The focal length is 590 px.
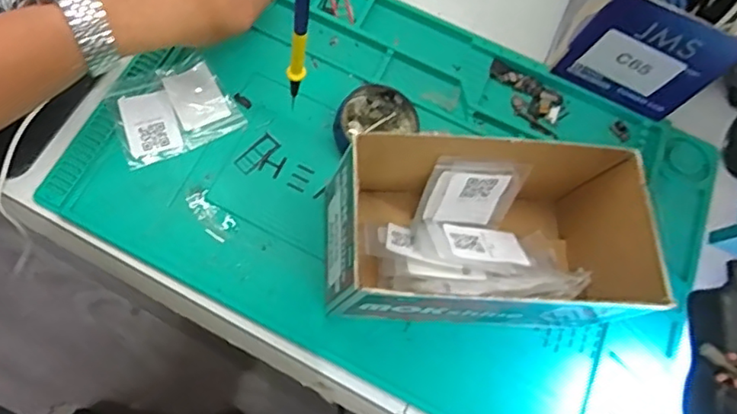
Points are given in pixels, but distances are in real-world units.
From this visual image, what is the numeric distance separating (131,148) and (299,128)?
13.0cm

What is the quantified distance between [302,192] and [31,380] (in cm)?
86.4

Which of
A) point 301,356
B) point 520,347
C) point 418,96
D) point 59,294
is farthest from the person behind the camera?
point 59,294

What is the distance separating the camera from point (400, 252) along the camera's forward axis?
0.409 meters

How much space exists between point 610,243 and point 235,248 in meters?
0.249

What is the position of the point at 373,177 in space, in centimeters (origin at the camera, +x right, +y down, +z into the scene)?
(0.1, -2.1, 41.9)

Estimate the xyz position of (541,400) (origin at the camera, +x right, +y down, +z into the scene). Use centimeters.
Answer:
(11.0, 13.0, 43.6)

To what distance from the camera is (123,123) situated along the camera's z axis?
16.28 inches

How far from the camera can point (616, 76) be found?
0.505 metres

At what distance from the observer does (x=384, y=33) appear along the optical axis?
50.9 cm

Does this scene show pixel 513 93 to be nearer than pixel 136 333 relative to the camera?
Yes

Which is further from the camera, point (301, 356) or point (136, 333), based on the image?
point (136, 333)

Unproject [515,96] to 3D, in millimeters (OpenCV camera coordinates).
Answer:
(116, -93, 521)

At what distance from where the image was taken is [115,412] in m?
1.002

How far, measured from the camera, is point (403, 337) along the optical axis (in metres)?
0.423

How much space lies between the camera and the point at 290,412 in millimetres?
1111

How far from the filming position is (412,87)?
0.497 meters

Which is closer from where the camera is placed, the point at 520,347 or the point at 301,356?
the point at 301,356

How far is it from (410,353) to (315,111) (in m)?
0.193

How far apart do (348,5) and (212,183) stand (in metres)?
0.203

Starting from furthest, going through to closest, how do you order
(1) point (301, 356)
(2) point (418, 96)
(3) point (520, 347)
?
(2) point (418, 96) > (3) point (520, 347) > (1) point (301, 356)

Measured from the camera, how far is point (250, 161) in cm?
43.8

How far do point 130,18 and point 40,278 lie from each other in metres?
0.909
